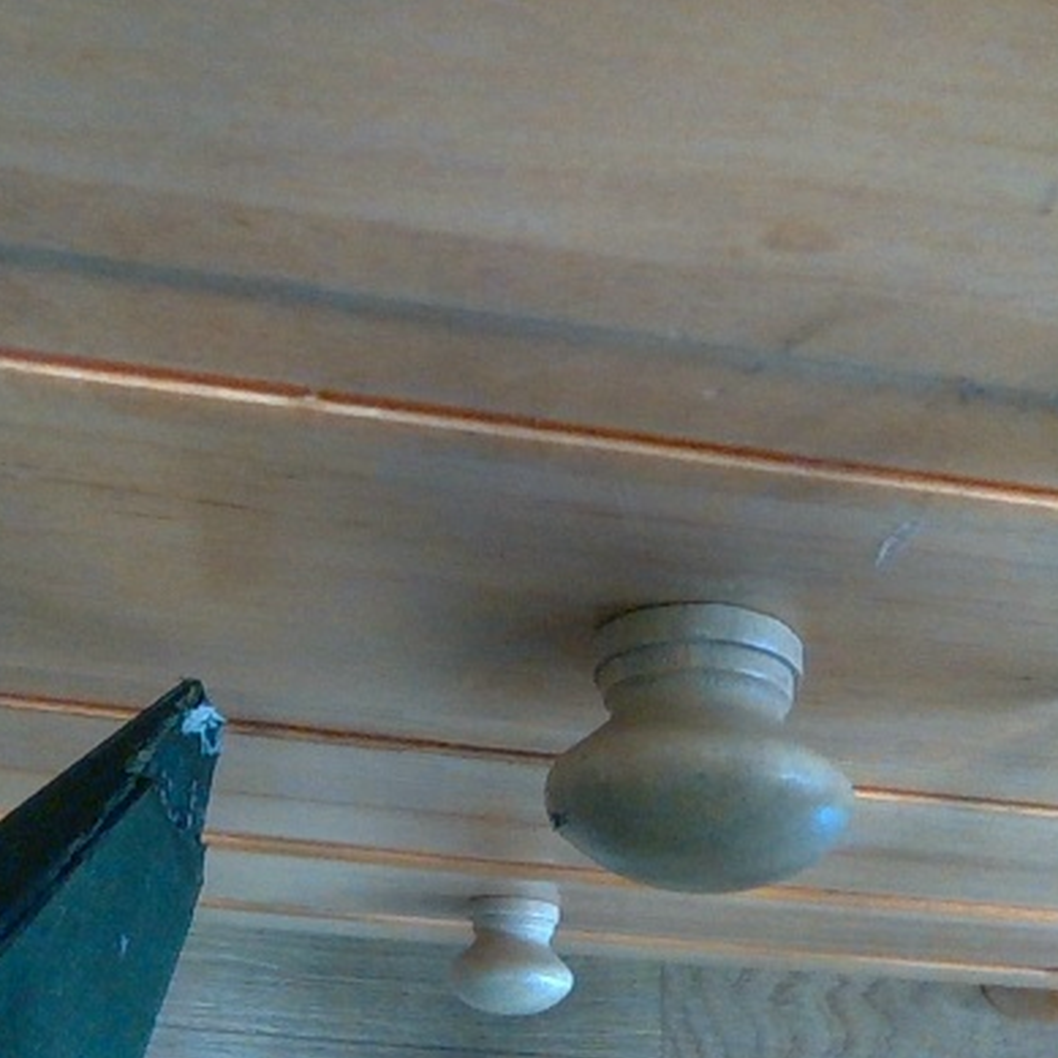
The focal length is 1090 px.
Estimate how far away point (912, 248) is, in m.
0.06
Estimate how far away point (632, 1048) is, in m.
0.38
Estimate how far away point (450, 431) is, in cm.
7.1
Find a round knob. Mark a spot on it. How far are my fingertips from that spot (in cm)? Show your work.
Where the fingertips would meet: pixel (636, 705), depth ≈ 10.0 cm
Round knob: pixel (509, 972), depth ≈ 21.0 cm
Forward = object depth − fingertip depth = 21.0 − 10.0 = 11.0 cm
Right of the fingertips ≈ -1.6 cm
Down from the fingertips ≈ 7.7 cm
Distance = √(forward² + right² + down²) = √(11.0² + (-1.6)² + 7.7²) = 13.5 cm
